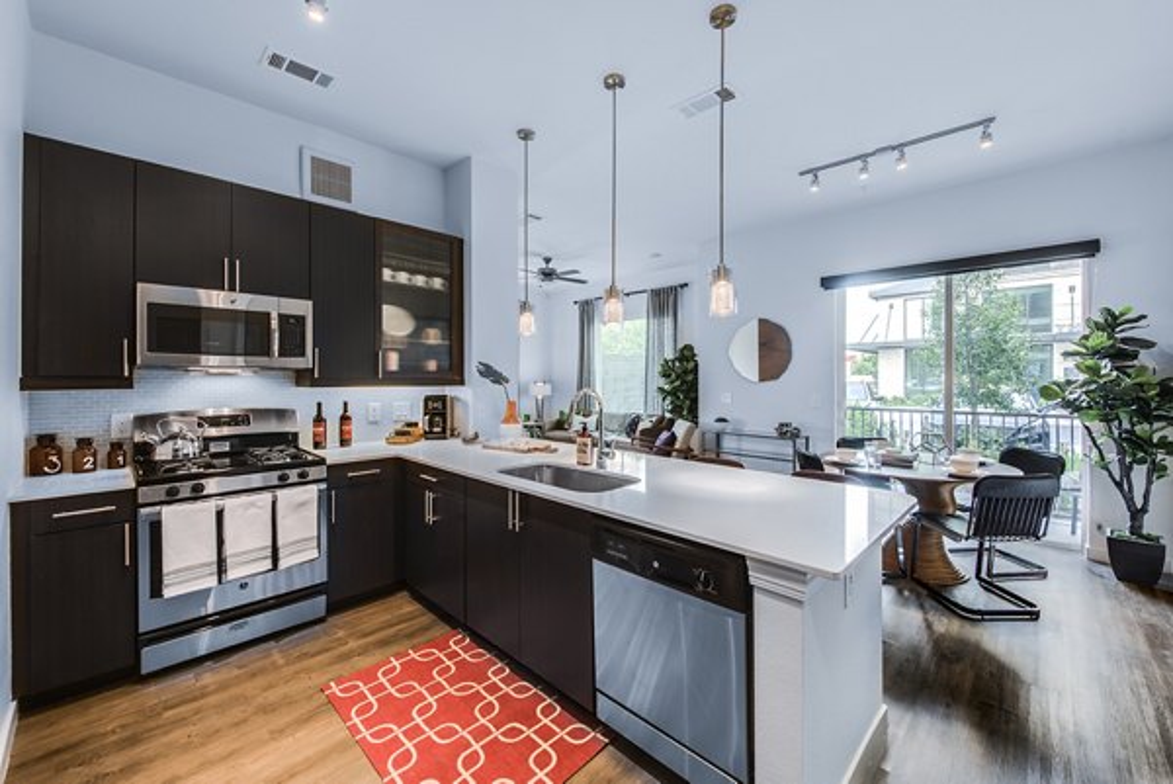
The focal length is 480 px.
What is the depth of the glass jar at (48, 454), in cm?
229.9
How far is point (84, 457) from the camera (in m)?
2.357
